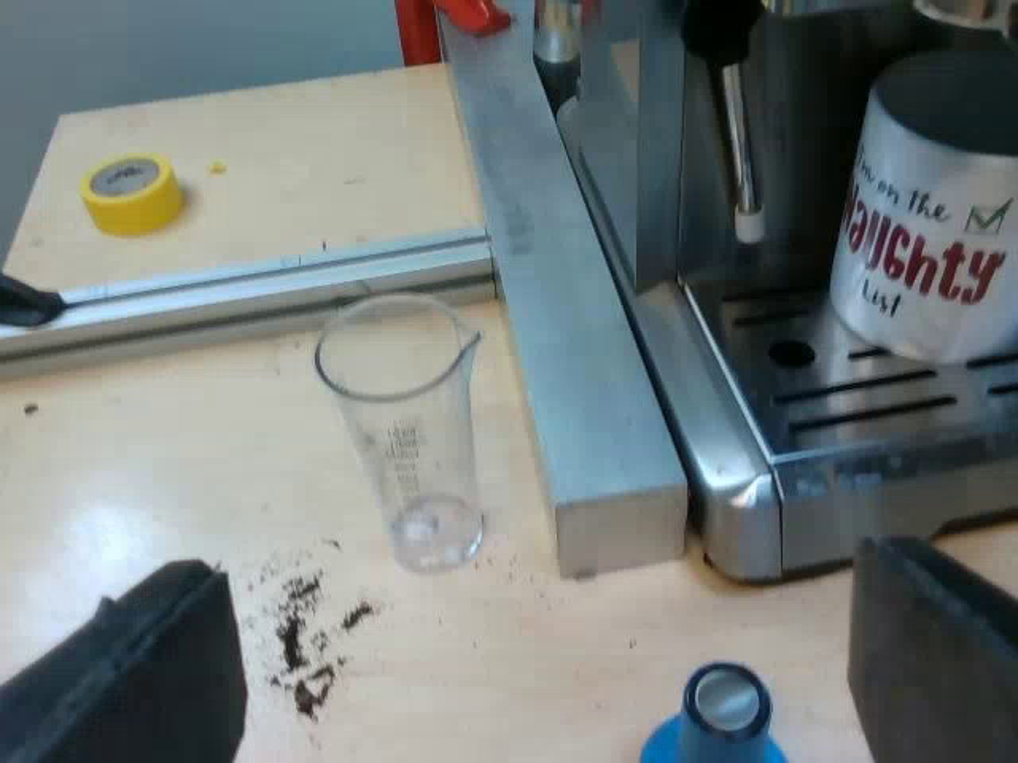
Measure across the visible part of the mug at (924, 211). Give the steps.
Real size ≈ 11.5 cm
Opposite edges: (924, 53), (924, 360)
Size in the image = 360 − 53 = 307 px
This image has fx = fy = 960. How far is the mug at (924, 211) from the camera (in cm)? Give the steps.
Distance from the camera = focal length × real size / size in the image = 960 × 11.5 / 307 = 36.0 cm
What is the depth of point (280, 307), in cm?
51.8
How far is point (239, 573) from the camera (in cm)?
41.7
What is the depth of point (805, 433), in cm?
36.5
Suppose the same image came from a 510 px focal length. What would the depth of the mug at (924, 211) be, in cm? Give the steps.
Distance from the camera = focal length × real size / size in the image = 510 × 11.5 / 307 = 19.1 cm
